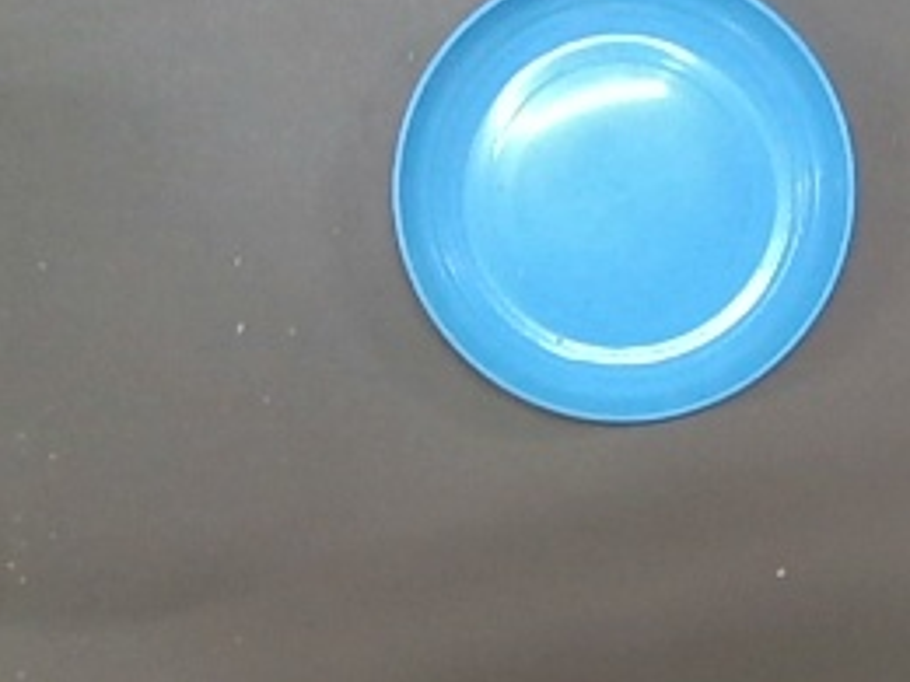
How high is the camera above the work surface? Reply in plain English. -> The lens's height over the work surface is 24.0 in.
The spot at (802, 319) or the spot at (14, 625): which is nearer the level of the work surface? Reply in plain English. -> Of the spot at (802, 319) and the spot at (14, 625), the spot at (14, 625) is lower.
